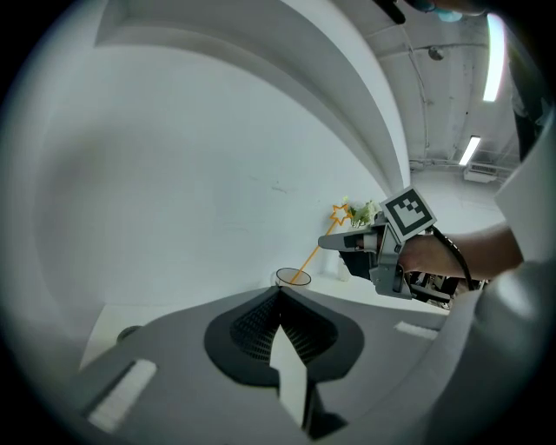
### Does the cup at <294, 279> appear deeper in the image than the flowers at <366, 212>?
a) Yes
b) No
b) No

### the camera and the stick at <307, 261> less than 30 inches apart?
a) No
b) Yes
b) Yes

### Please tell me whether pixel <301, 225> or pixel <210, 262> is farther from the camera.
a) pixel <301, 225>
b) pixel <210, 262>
a) pixel <301, 225>

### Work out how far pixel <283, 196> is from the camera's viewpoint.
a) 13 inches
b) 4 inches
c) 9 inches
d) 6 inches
a) 13 inches

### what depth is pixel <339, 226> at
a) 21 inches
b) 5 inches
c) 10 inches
a) 21 inches

